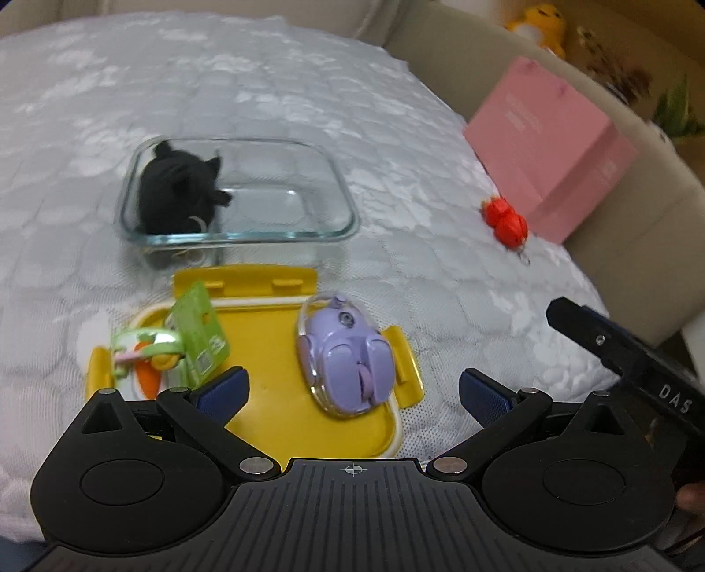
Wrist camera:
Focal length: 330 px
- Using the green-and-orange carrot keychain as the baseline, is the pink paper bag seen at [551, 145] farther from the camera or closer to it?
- Farther.
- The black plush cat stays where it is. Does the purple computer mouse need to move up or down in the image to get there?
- Up.
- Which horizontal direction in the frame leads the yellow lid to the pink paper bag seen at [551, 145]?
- Right.
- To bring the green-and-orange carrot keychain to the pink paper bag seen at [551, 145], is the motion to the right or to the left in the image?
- Right.
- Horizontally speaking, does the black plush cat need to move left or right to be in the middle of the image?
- Right.
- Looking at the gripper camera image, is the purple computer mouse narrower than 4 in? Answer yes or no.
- Yes.
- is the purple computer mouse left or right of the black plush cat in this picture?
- Right.
